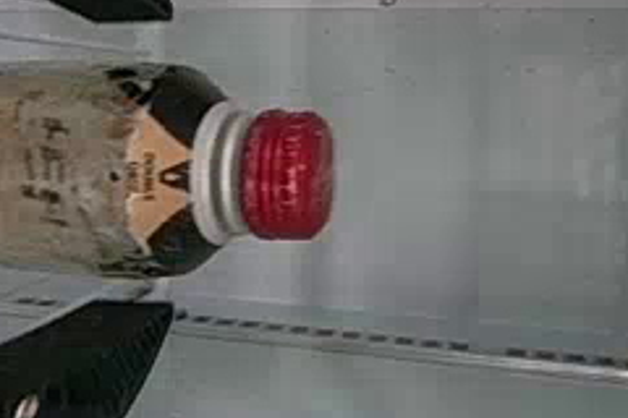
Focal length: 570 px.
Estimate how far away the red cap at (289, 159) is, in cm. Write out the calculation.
Physical span ≈ 3.4 cm
Edges: (285, 239), (292, 114)
Apparent span = √((292 - 285)² + (239 - 114)²) = 125 px
Depth = focal length × physical span / apparent span = 570 × 3.4 / 125 = 15.5 cm
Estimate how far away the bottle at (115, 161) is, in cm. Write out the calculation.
Physical span ≈ 5.8 cm
Edges: (115, 66), (115, 275)
Apparent span = 275 - 66 = 209 px
Depth = focal length × physical span / apparent span = 570 × 5.8 / 209 = 15.8 cm
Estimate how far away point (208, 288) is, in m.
0.337
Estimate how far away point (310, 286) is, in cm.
32.8
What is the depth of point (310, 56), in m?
0.315
